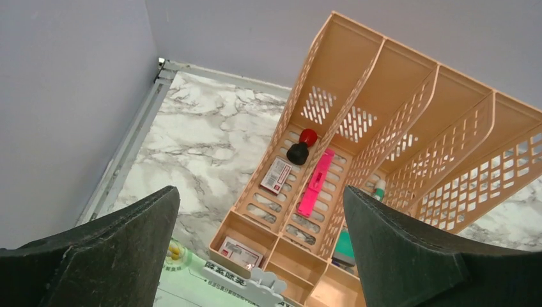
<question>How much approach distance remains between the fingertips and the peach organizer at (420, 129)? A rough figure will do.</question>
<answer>around 0.25 m</answer>
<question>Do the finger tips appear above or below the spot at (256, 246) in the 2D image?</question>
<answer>above</answer>
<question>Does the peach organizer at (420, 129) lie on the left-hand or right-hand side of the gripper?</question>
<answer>right</answer>
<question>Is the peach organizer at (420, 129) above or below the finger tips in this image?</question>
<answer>above</answer>
